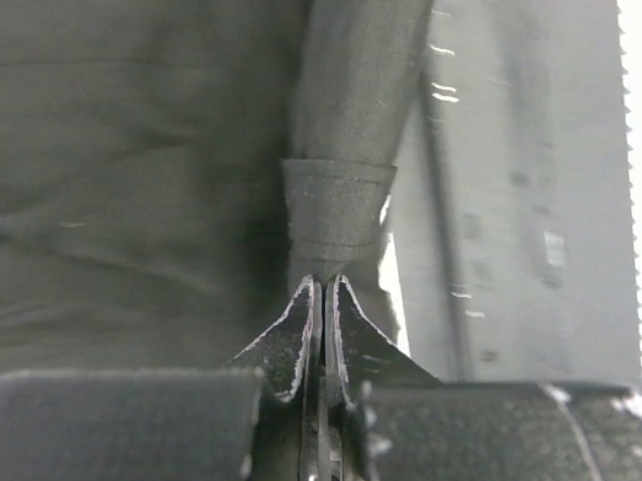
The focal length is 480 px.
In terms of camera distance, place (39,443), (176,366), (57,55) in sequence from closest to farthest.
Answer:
(39,443) < (57,55) < (176,366)

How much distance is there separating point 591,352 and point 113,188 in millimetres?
310

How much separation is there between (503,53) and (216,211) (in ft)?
0.613

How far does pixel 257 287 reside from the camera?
0.955 ft

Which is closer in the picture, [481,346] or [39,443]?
[39,443]

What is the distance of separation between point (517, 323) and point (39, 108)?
30.9 cm

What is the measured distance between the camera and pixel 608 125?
0.273 metres

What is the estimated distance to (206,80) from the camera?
0.268 meters

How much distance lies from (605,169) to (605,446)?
11.60 inches

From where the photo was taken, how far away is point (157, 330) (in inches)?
11.72

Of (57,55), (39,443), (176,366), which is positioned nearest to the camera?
(39,443)

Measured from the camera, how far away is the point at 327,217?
0.503ft

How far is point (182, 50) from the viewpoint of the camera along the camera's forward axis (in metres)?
0.264

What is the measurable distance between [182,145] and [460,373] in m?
0.221

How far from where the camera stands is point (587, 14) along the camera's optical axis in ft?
0.851

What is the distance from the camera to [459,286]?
0.294 meters

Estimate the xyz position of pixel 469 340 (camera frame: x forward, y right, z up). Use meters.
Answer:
(0.302, 0.093, -0.063)

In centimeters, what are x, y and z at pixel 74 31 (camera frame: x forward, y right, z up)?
(26.0, -13.5, 11.5)

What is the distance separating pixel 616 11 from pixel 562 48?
0.035 m

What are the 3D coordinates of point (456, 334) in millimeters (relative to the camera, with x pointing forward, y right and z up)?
(301, 85, -59)

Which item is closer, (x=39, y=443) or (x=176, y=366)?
(x=39, y=443)

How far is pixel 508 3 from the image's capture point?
10.16 inches
